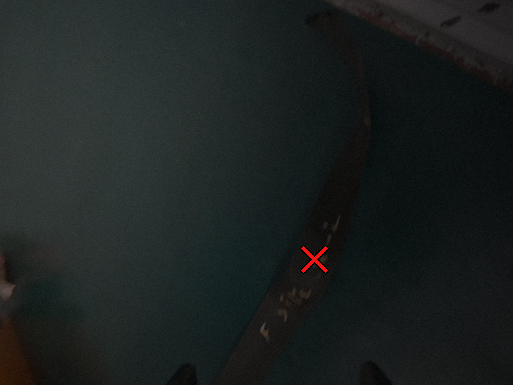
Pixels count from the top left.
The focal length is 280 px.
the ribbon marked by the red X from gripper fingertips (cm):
7.5
